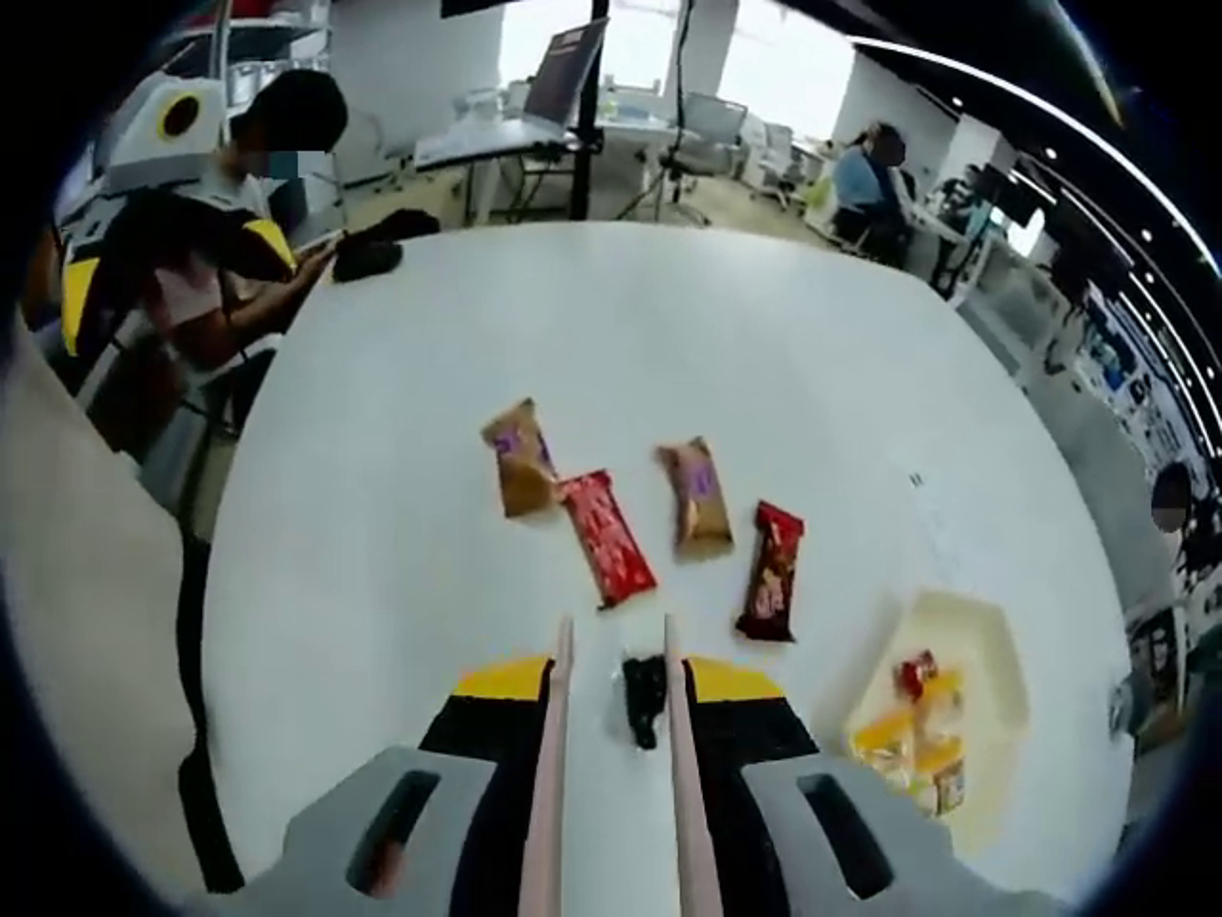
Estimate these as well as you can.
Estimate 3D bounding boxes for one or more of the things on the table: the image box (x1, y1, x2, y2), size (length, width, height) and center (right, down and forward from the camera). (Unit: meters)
- red snack packet: [894, 650, 939, 703]; [0.039, 0.030, 0.020]; [0.203, 0.143, 0.181] m
- brown snack packet: [481, 397, 558, 518]; [0.076, 0.035, 0.025]; [-0.057, 0.000, 0.249] m
- brown snack packet: [657, 437, 733, 556]; [0.078, 0.033, 0.020]; [0.052, 0.021, 0.251] m

